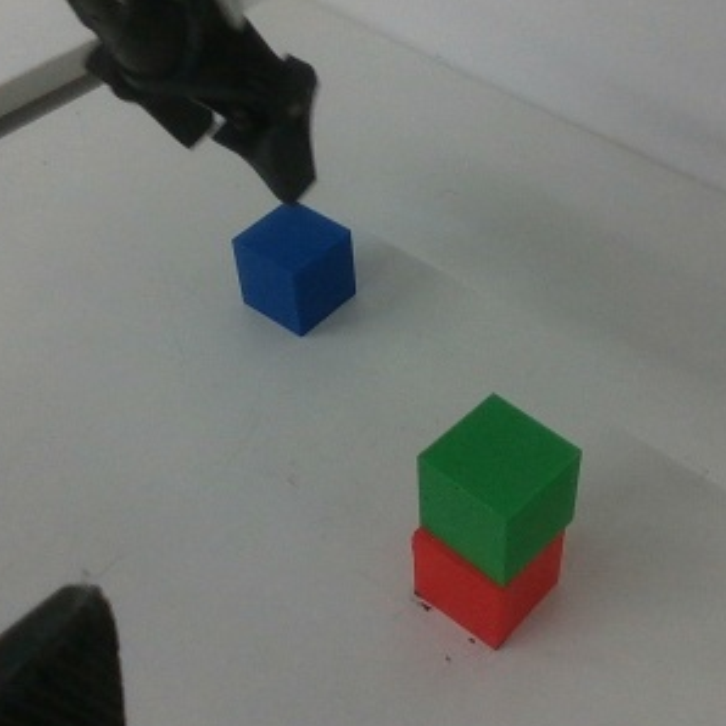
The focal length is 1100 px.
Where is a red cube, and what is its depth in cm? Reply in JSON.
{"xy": [483, 605], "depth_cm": 50.0}
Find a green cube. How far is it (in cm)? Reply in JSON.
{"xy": [500, 464], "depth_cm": 45.5}
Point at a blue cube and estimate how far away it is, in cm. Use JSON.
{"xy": [293, 244], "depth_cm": 63.3}
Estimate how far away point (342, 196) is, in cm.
73.9
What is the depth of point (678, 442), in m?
0.597
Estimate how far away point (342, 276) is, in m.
0.655
